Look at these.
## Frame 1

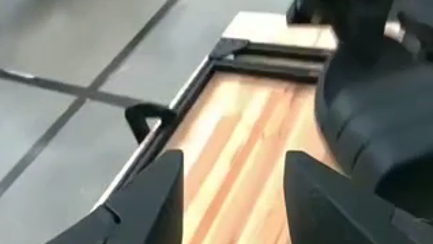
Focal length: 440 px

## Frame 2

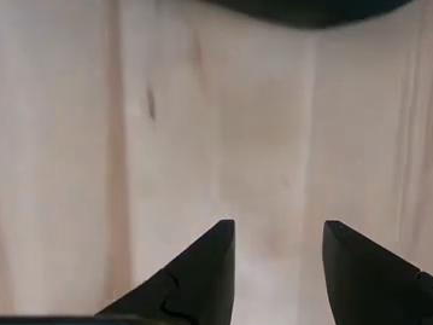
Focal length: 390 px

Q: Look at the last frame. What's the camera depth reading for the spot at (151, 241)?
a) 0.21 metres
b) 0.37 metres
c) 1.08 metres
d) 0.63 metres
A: a) 0.21 metres
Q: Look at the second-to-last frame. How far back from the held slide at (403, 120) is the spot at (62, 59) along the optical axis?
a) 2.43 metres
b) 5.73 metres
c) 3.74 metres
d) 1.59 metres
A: a) 2.43 metres
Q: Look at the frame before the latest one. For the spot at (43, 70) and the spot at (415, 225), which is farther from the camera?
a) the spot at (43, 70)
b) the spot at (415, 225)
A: a) the spot at (43, 70)
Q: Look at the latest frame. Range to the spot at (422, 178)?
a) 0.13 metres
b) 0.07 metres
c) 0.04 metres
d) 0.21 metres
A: d) 0.21 metres
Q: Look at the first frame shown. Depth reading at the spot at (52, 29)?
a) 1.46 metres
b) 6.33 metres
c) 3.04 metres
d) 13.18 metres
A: c) 3.04 metres
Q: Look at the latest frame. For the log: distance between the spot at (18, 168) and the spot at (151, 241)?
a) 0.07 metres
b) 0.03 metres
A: a) 0.07 metres
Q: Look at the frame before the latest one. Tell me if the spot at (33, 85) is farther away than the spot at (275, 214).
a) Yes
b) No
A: a) Yes
